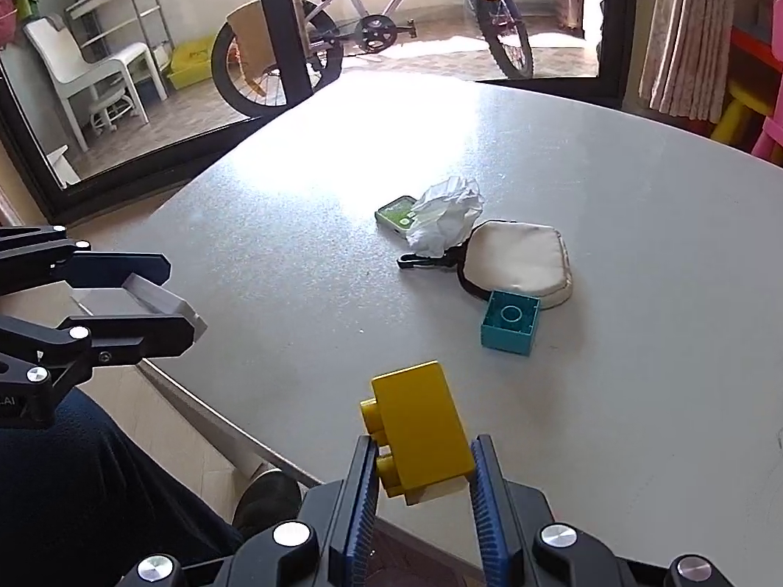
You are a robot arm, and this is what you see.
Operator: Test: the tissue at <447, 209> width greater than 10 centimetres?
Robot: no
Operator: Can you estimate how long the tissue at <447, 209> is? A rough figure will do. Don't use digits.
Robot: six centimetres
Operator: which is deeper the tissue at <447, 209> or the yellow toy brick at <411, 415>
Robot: the tissue
